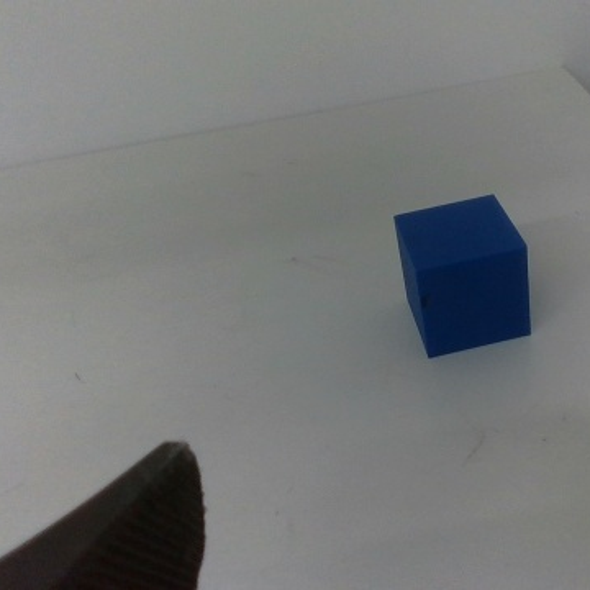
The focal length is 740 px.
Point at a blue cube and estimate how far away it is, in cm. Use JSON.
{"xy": [462, 274], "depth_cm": 32.3}
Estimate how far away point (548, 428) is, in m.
0.30
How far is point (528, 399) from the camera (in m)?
0.32
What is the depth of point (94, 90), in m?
0.60
